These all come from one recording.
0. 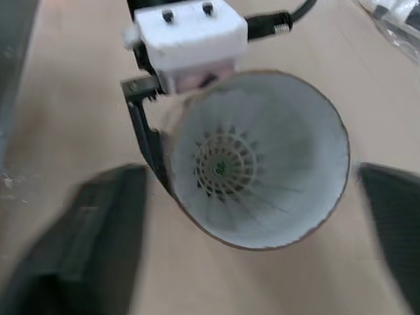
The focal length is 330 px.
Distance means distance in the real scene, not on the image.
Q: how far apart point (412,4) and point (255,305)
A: 47.4 centimetres
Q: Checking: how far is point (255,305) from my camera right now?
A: 21.4 centimetres
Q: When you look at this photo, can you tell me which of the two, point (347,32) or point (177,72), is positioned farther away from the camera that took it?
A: Point (347,32)
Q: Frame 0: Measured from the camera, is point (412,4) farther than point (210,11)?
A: Yes
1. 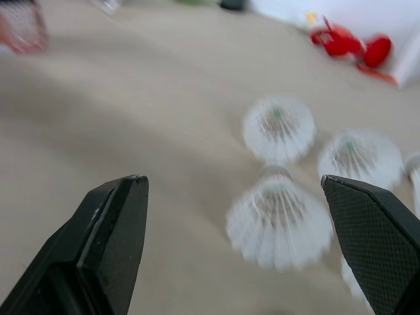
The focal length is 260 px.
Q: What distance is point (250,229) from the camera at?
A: 18.0 centimetres
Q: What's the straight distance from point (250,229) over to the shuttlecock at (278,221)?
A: 2.4 centimetres
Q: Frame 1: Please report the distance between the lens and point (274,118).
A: 27.9 centimetres
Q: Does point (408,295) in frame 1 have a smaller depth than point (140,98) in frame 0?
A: Yes
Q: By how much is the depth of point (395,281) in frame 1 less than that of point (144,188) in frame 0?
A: 3.4 centimetres
